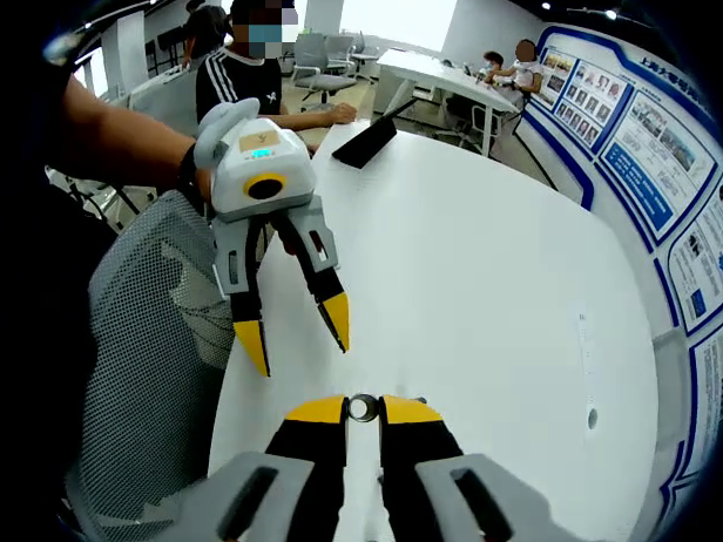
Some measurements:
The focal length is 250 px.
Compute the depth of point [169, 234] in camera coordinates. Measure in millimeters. 196
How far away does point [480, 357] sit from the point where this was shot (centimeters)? 28.8
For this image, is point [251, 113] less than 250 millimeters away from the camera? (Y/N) Y
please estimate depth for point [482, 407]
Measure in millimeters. 251
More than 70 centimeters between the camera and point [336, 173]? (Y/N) N
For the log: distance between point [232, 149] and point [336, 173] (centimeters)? 34.6
